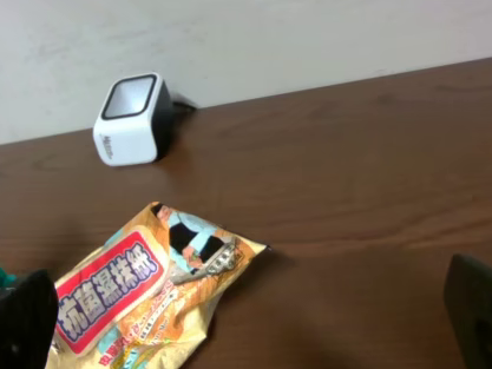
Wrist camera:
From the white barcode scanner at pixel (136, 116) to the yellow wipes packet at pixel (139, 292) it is 29 cm.
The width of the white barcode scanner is 12 cm.
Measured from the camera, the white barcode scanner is 50 cm away.
